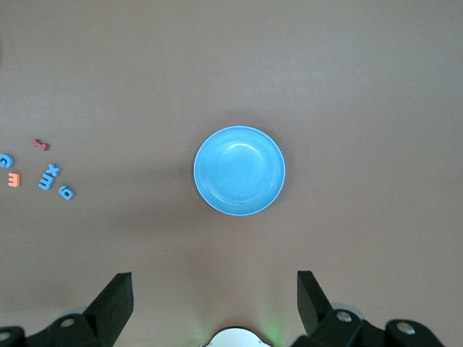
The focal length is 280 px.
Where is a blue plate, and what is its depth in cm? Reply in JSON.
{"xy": [239, 171], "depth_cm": 62.4}
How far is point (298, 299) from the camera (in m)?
0.148
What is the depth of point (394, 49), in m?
0.562
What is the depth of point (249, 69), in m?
0.583
